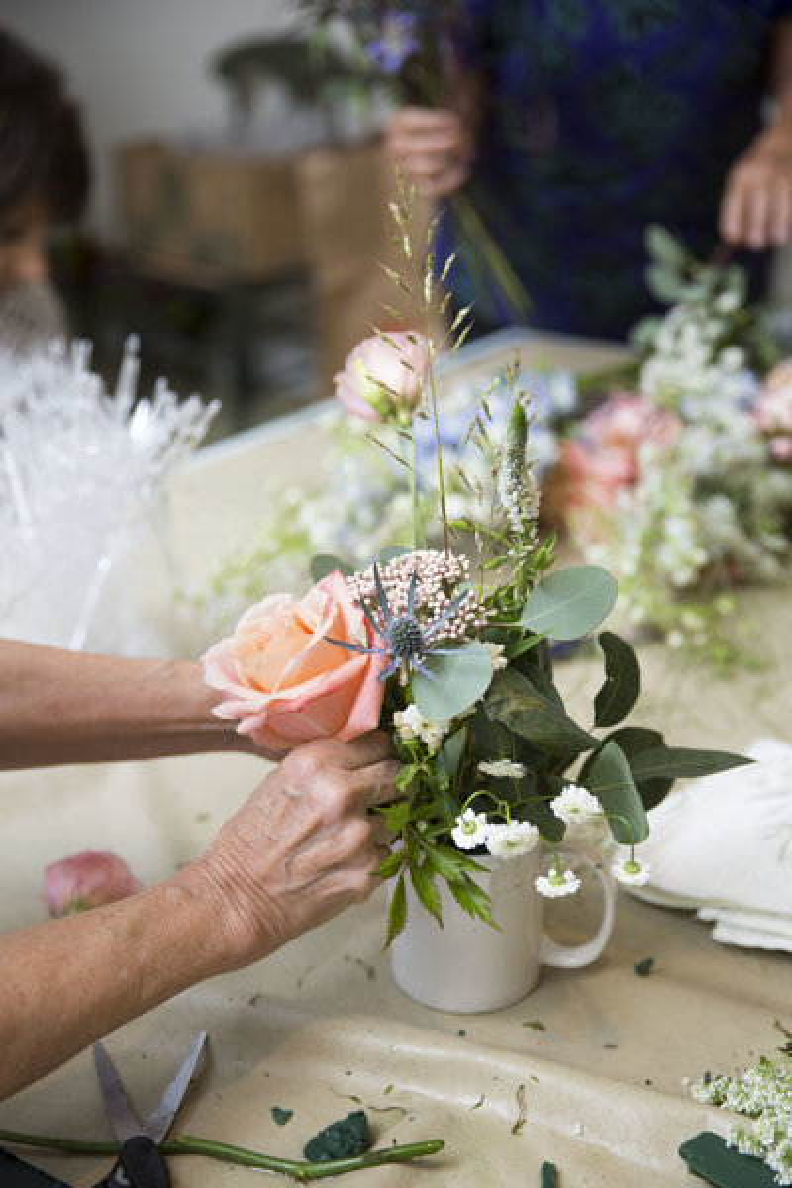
1. I need to know: is pixel (4, 549) nearer the camera than the peach rose seen at (297, 670) is? Return a boolean.
False
2. Pixel (105, 812) farther than the pair of scissors seen at (129, 1127) by, in cm?
27.1 cm
3. Find the difference in distance from the camera, pixel (52, 482) versus the white mug seen at (486, 949). Give it in cm.
29.6 cm
4. Looking at this photo, what's the depth of pixel (721, 846), in cm?
108.2 cm
5. Calculate the distance from the pair of scissors seen at (129, 1127) to the peach rose seen at (297, 670). Give it in cm.
24.3 cm
6. Measure pixel (721, 846) to the white mug seen at (486, 949), straight line. Give it in cm.
17.2 cm
